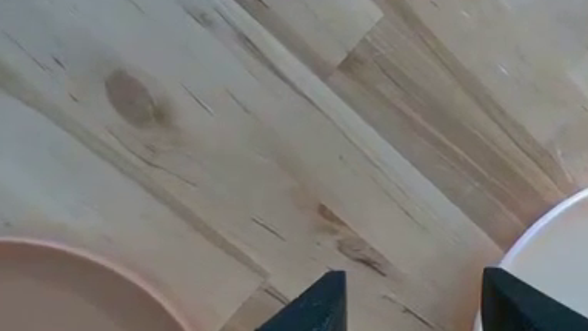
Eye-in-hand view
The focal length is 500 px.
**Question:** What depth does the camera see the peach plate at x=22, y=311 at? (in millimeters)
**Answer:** About 255 mm

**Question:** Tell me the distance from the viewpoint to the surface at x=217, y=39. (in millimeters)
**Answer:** About 243 mm

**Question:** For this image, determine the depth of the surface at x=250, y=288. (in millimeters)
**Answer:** About 253 mm

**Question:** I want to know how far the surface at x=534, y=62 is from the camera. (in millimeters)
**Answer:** About 241 mm

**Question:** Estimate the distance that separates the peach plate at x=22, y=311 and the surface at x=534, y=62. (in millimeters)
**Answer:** About 279 mm

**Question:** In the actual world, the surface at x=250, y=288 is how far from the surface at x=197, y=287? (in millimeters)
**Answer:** About 25 mm

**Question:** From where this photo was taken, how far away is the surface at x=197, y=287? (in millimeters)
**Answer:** About 253 mm

